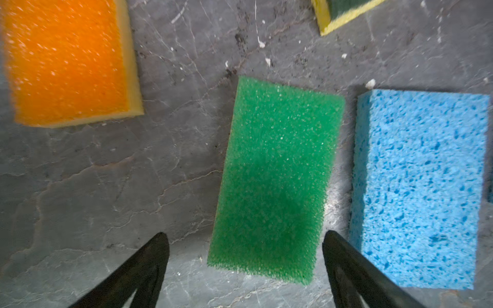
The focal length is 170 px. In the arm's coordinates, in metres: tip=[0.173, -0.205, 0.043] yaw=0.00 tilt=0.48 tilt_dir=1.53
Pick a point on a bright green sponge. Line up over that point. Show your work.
Bright green sponge: pixel (286, 120)
Where the gripper would land: (245, 234)
Offset right in the image ≈ 0.025 m
Offset up in the image ≈ 0.066 m
Image right, in the arm's axes = (cos(yaw), sin(yaw)) = (cos(0.00), sin(0.00)) = (1.000, 0.000)
Image up, in the arm's axes = (-sin(yaw), cos(yaw)) = (0.000, 1.000)
Move = offset right · image right + offset up · image up = 0.025 · (1.000, 0.000) + 0.066 · (0.000, 1.000) = (0.025, 0.066) m
New position = tip + move = (0.173, -0.205) + (0.025, 0.066) = (0.198, -0.139) m
Distance to move = √(0.025² + 0.066²) = 0.071 m
Lined up to begin with (within 0.02 m)? 0.071 ≥ 0.02, so no
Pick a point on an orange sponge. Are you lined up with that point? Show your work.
Orange sponge: pixel (70, 56)
Where the gripper would land: (245, 234)
Offset right in the image ≈ -0.106 m
Offset up in the image ≈ 0.103 m
Image right, in the arm's axes = (cos(yaw), sin(yaw)) = (cos(0.00), sin(0.00)) = (1.000, 0.000)
Image up, in the arm's axes = (-sin(yaw), cos(yaw)) = (0.000, 1.000)
Move = offset right · image right + offset up · image up = -0.106 · (1.000, 0.000) + 0.103 · (0.000, 1.000) = (-0.106, 0.103) m
New position = tip + move = (0.173, -0.205) + (-0.106, 0.103) = (0.067, -0.102) m
Distance to move = √((-0.106)² + 0.103²) = 0.148 m
Lined up (within 0.02 m)? 0.148 ≥ 0.02, so no
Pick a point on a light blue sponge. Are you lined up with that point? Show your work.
Light blue sponge: pixel (420, 146)
Where the gripper would land: (245, 234)
Offset right in the image ≈ 0.111 m
Offset up in the image ≈ 0.050 m
Image right, in the arm's axes = (cos(yaw), sin(yaw)) = (cos(0.00), sin(0.00)) = (1.000, 0.000)
Image up, in the arm's axes = (-sin(yaw), cos(yaw)) = (0.000, 1.000)
Move = offset right · image right + offset up · image up = 0.111 · (1.000, 0.000) + 0.050 · (0.000, 1.000) = (0.111, 0.050) m
New position = tip + move = (0.173, -0.205) + (0.111, 0.050) = (0.284, -0.155) m
Distance to move = √(0.111² + 0.050²) = 0.122 m
Lined up (within 0.02 m)? 0.122 ≥ 0.02, so no
